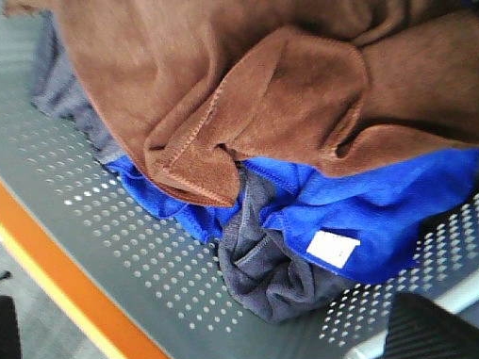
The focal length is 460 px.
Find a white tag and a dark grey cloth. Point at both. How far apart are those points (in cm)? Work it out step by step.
White tag: pixel (332, 249), depth ≈ 32.2 cm
Dark grey cloth: pixel (266, 273), depth ≈ 36.5 cm
Difference in the image plane ≈ 4.6 cm
Depth difference = 36.5 − 32.2 = 4.3 cm
Total distance = √(difference in the image plane² + depth difference²) = √(4.6² + 4.3²) = 6.3 cm
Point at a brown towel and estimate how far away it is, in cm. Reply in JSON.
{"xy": [280, 85], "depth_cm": 28.1}
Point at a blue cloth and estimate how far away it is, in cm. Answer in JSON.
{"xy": [374, 208], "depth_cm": 30.4}
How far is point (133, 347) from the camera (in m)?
0.278
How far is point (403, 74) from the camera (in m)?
0.259
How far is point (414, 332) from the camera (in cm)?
10.8
